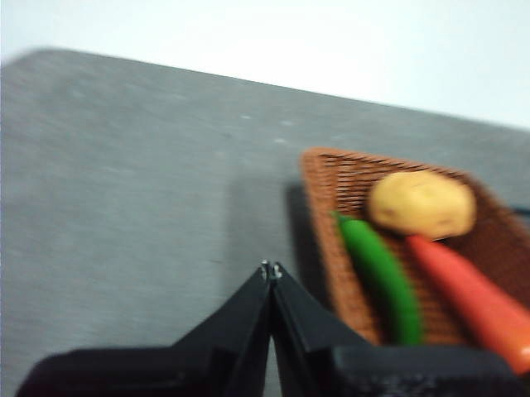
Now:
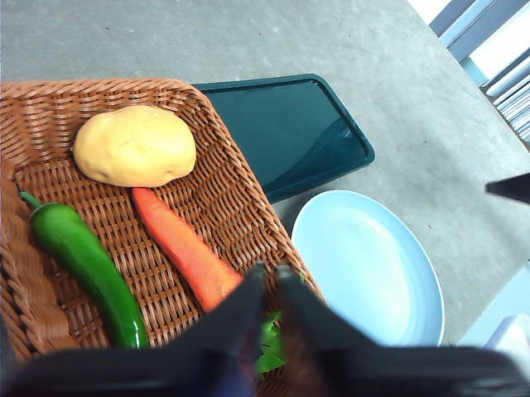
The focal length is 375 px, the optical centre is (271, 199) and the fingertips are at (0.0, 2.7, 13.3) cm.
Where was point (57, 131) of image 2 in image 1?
[356, 190]
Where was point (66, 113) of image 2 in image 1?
[365, 177]
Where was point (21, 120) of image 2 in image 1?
[335, 175]
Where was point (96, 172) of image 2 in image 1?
[384, 213]
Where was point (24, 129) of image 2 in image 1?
[335, 183]
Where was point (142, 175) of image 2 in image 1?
[423, 216]
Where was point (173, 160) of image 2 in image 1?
[453, 207]
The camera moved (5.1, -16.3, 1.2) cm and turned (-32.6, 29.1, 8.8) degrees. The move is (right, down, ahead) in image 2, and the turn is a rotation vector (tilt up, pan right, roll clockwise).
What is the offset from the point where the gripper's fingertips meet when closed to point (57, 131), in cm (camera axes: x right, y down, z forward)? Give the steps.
Same point in image 1: (356, 190)
Lens distortion: small
With the camera's turn undone = (356, 190) rotated by (32.6, -29.1, -8.8) degrees = (130, -61)
Parallax in y = -61 - 131 = -192 px
Pixels from centre = -61 - 199 = -260 px
Depth = (focal length · move down - pixels from centre · move ahead) / parallax = (375 · (-16.3) - (-260) · 1.2) / (-192) = (-6112.5 - (-312)) / (-192) = -5800.5 / (-192) = 30.2 cm
Right of the camera ≈ -17.1 cm
Down from the camera ≈ -5.4 cm
Offset = (right, down, depth) - fingertips = (-17.1, -5.4, 30.2) - (0.0, 2.7, 13.3) = (-17.1, -8.1, 16.9) cm
Would the fingertips close on that exact spot? no
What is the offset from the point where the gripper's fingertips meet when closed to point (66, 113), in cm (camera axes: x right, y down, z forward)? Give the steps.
Same point in image 1: (365, 177)
Lens distortion: small
With the camera's turn undone = (365, 177) rotated by (32.6, -29.1, -8.8) degrees = (138, -81)
Parallax in y = -81 - 113 = -194 px
Pixels from centre = -81 - 199 = -280 px
Depth = (focal length · move down - pixels from centre · move ahead) / parallax = (375 · (-16.3) - (-280) · 1.2) / (-194) = (-6112.5 - (-336)) / (-194) = -5776.5 / (-194) = 29.8 cm
Right of the camera ≈ -16.2 cm
Down from the camera ≈ -6.7 cm
Offset = (right, down, depth) - fingertips = (-16.2, -6.7, 29.8) - (0.0, 2.7, 13.3) = (-16.2, -9.4, 16.5) cm
Would the fingertips close on that exact spot? no
